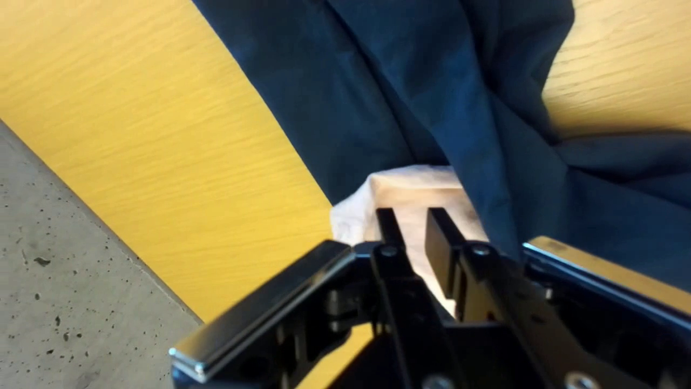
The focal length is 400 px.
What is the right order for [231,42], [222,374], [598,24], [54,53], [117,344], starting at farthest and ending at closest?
[117,344]
[54,53]
[231,42]
[598,24]
[222,374]

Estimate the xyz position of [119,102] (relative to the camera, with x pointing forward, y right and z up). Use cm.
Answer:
(27.1, -15.4, 6.3)

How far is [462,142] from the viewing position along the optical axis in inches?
7.32

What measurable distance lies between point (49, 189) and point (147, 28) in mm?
196

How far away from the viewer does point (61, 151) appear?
0.316 m

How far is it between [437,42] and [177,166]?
0.691 feet

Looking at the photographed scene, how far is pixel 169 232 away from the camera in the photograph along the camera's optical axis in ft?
1.167

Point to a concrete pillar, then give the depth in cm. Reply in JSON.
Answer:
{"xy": [81, 270], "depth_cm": 34.9}

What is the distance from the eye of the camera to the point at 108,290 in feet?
1.205

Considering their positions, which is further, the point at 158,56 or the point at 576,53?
the point at 158,56

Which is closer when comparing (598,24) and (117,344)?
(598,24)

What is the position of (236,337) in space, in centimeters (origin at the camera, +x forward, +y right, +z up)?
(8.8, -2.4, -3.2)

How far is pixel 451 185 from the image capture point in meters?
0.215

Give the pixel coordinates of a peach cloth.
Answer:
(426, 196)

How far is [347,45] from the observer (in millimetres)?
201

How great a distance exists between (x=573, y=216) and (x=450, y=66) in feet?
0.336

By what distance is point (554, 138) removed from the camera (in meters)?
0.210

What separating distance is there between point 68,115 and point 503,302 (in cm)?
32.0

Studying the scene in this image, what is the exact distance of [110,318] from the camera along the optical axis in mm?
364
